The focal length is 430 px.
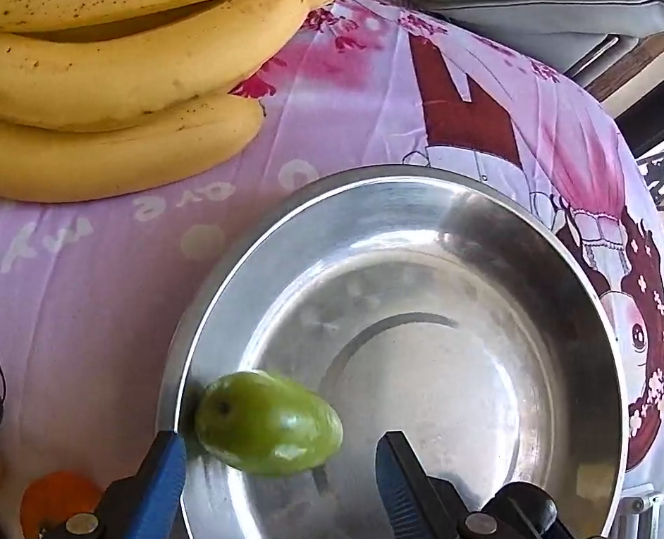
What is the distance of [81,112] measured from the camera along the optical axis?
0.131m

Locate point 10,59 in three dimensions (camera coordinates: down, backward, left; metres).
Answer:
(-0.083, -0.112, 0.111)

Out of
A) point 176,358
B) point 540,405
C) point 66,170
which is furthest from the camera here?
point 540,405

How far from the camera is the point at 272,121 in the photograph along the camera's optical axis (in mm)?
213

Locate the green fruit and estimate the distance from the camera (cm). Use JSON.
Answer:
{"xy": [266, 423], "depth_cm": 12.6}

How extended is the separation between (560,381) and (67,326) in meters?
0.241

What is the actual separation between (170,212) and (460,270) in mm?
140

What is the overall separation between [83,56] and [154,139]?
0.048 meters

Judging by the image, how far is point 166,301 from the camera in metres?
0.160

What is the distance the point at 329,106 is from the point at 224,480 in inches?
7.58

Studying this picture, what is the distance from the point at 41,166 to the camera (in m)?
0.143

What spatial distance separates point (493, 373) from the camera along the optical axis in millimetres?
204

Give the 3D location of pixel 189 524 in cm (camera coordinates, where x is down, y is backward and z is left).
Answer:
(7.9, -11.2, 4.3)

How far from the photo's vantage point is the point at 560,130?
1.008 feet

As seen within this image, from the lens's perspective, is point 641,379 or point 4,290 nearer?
point 4,290

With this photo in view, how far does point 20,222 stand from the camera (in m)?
0.151

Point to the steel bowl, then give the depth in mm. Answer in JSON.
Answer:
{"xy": [526, 242], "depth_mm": 205}

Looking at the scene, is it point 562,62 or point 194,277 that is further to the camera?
point 562,62

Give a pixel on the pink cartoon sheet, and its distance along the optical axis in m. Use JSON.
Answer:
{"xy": [55, 255], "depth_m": 0.152}

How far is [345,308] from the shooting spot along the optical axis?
18.6 cm
